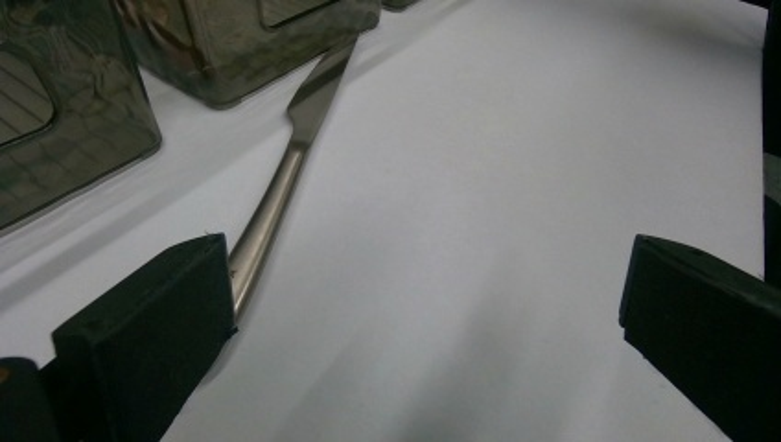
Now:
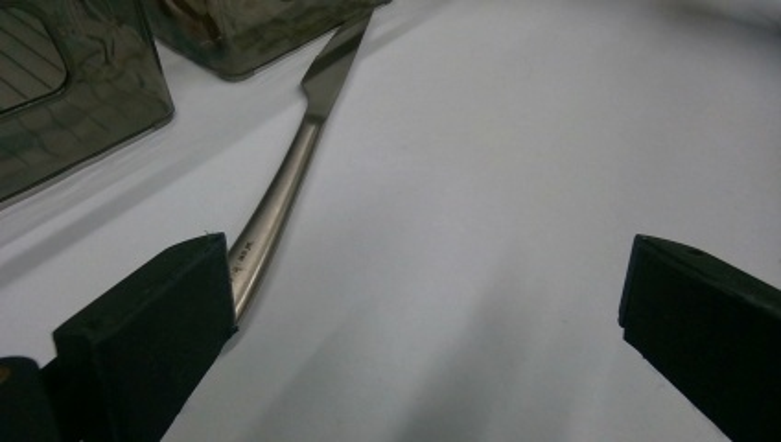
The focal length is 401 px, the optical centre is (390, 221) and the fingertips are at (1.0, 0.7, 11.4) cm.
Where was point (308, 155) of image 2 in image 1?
[293, 181]
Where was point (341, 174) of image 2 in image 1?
[326, 199]
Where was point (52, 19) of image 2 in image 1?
[39, 59]
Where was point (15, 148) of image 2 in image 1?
[4, 182]
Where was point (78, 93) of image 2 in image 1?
[67, 126]
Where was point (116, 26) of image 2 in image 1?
[105, 61]
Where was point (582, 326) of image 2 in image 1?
[576, 335]
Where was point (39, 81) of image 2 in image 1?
[33, 117]
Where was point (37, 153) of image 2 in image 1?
[26, 186]
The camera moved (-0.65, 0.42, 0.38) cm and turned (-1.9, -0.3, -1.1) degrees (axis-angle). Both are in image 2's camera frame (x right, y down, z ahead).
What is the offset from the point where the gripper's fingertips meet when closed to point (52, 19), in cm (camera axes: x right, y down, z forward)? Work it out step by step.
In image 1: (39, 59)
Lens distortion: small
With the camera's turn undone = (39, 59) rotated by (1.9, 0.3, 1.1) degrees = (41, 37)
Shift in y = 37 - 19 = 18 px
Pixels from centre = 37 - 221 = -184 px
Depth = (focal length * move down - pixels from centre * move ahead) / shift = (401 * 0.42 - (-184) * 0.38) / 18 = (168.42 - (-69.92)) / 18 = 238.34 / 18 = 13.2 cm
Right of the camera = (x - centre x) * depth / focal length = (52 - 390) * 13.2 / 401 = -11.1 cm
Down from the camera = (y - centre y) * depth / focal length = (19 - 221) * 13.2 / 401 = -6.6 cm
Offset = (right, down, depth) - fingertips = (-11.1, -6.6, 13.2) - (1.0, 0.7, 11.4) = (-12.1, -7.3, 1.8) cm
Between the fingers? no
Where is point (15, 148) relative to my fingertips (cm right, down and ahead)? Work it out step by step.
In image 1: (4, 182)
Lens distortion: small, but there's too little parallax to triangulate reliably
Depth by eye: about 13.6 cm
Right of the camera = (x - centre x) * depth / focal length = (15 - 390) * 13.6 / 401 = -12.7 cm
Down from the camera = (y - centre y) * depth / focal length = (148 - 221) * 13.6 / 401 = -2.5 cm
Offset = (right, down, depth) - fingertips = (-12.7, -2.5, 13.6) - (1.0, 0.7, 11.4) = (-13.7, -3.2, 2.2) cm
Between the fingers? no
